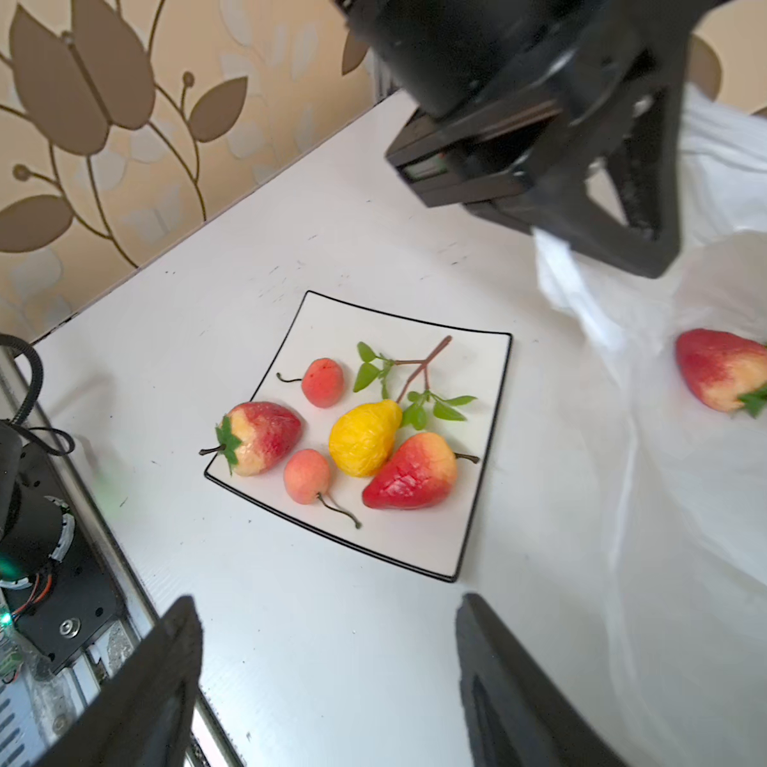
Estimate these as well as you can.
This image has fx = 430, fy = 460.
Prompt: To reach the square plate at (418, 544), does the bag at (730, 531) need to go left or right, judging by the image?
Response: left

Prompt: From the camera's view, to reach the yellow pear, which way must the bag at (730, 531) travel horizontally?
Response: left

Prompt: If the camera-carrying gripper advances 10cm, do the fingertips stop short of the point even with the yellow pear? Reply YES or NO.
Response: YES

